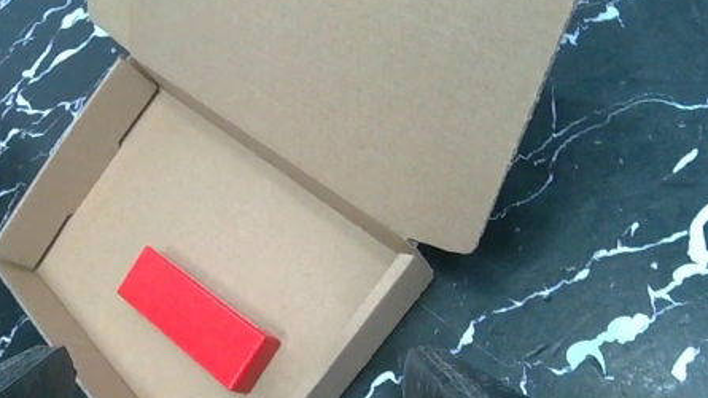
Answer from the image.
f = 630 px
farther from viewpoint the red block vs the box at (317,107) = red block
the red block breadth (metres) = 0.028
